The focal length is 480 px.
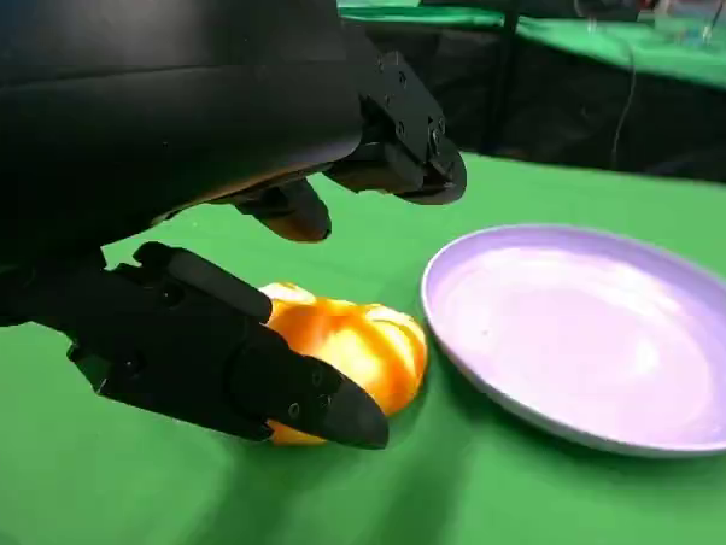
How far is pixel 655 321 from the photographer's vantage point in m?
0.296

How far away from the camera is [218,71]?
0.070 metres

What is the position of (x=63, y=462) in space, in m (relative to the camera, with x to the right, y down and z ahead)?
(-0.127, 0.081, 0.200)

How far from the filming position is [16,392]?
0.762ft

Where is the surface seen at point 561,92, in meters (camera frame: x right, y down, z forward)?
(0.366, -0.334, 0.869)

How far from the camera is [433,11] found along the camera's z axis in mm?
1007

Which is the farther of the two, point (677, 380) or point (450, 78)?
point (450, 78)

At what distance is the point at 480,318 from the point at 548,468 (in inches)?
4.05

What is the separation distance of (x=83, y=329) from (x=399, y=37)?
0.988 meters

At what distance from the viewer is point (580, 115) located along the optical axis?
0.875 metres

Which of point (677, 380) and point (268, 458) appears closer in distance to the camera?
point (268, 458)

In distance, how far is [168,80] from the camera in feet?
0.212

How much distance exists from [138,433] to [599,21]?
3.977 ft

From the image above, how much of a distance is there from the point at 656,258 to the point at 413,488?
0.250 metres

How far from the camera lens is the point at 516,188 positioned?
0.480m

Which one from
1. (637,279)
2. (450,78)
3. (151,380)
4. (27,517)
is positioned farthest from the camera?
(450,78)

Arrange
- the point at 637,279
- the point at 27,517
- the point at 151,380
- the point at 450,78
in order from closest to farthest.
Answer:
the point at 151,380
the point at 27,517
the point at 637,279
the point at 450,78

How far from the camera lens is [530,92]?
88.9 centimetres

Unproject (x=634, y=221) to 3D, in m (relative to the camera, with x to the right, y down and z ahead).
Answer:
(0.250, -0.047, 0.430)

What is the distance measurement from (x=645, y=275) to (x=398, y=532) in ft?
0.844

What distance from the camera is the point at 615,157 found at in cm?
88.8

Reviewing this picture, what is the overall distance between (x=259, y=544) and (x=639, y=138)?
94.4cm

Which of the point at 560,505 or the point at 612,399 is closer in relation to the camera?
the point at 560,505
